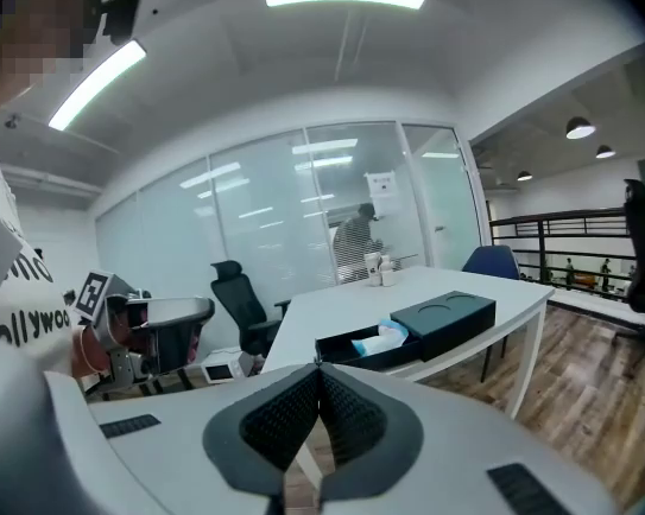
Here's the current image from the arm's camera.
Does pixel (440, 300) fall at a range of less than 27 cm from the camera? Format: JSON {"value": false}
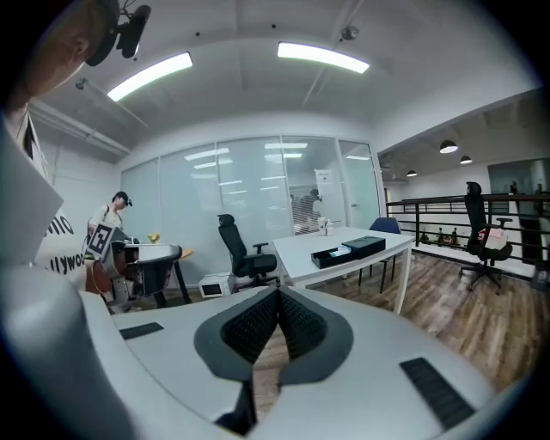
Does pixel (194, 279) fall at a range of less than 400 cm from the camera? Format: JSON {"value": true}
